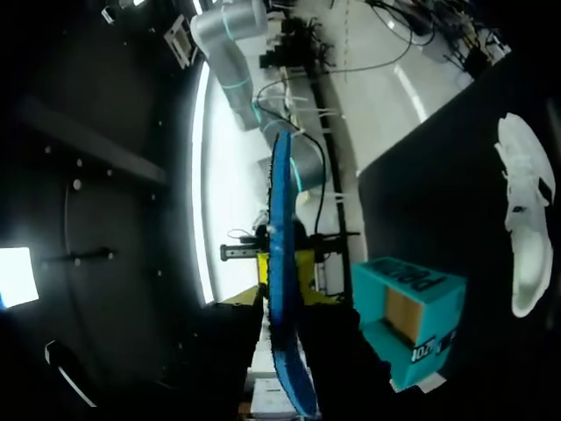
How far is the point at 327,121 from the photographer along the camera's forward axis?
3.156 m

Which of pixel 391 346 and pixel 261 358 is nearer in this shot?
pixel 391 346

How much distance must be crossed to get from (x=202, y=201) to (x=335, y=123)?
2.715 meters

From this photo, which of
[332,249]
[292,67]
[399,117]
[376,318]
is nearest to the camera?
[332,249]

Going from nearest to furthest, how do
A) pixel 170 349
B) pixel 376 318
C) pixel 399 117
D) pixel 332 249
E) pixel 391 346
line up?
pixel 332 249
pixel 391 346
pixel 376 318
pixel 399 117
pixel 170 349

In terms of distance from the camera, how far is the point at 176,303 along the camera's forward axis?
2.696m

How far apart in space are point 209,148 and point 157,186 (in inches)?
48.45

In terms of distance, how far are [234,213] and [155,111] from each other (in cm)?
254.0

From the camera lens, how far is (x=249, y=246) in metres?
0.217

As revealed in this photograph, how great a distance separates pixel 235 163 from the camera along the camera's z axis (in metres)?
3.148

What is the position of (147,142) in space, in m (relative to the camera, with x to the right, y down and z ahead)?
(-2.275, -1.244, 2.388)

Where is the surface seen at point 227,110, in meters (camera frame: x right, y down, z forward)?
(-1.080, -2.115, 3.224)

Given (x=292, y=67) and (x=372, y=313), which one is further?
(x=292, y=67)

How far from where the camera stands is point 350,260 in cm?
306.6

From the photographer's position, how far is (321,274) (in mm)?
3070

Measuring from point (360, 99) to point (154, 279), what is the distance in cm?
394.4

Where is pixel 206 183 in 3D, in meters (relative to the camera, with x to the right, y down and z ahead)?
(-1.344, -0.570, 3.134)

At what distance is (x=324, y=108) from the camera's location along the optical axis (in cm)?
308.5

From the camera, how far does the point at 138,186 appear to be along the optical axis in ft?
7.334

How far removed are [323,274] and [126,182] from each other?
349.3 cm

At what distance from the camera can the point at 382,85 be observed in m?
1.318

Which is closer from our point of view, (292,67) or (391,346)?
(391,346)

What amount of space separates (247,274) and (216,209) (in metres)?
1.241
